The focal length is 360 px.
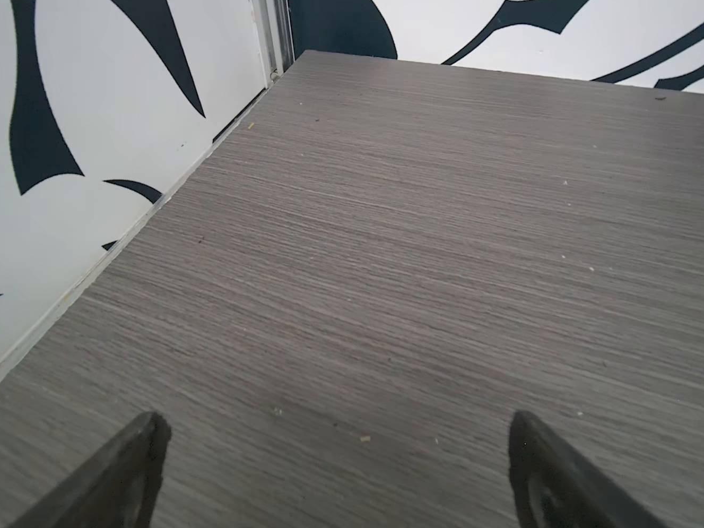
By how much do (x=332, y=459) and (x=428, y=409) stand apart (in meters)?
0.047

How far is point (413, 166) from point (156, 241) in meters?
0.196

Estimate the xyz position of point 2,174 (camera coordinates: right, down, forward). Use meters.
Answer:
(-0.226, -0.054, 0.212)

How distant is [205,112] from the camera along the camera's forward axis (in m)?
0.371

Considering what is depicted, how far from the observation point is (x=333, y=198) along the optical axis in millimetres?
260

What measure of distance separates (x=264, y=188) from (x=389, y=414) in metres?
0.176

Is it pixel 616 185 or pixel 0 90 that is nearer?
pixel 0 90

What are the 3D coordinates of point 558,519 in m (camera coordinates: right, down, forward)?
(0.044, 0.051, 0.084)

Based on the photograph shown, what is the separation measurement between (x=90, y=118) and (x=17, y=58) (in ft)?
0.183

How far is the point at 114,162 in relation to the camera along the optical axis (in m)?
0.283

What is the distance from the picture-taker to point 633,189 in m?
0.258

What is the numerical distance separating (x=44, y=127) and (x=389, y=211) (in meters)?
0.246

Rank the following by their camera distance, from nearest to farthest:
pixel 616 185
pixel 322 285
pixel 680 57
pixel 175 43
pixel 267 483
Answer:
pixel 267 483, pixel 322 285, pixel 616 185, pixel 175 43, pixel 680 57

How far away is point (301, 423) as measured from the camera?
168 mm

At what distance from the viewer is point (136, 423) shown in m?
0.086

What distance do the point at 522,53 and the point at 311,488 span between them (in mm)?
424

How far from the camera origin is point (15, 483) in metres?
0.154

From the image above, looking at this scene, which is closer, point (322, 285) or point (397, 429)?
point (397, 429)

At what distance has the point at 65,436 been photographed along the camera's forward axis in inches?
6.47

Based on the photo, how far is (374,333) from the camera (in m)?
0.193

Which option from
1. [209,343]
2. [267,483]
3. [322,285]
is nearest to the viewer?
[267,483]

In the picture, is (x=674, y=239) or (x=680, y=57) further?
(x=680, y=57)

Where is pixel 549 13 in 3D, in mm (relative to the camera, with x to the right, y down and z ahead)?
(196, -234, 346)
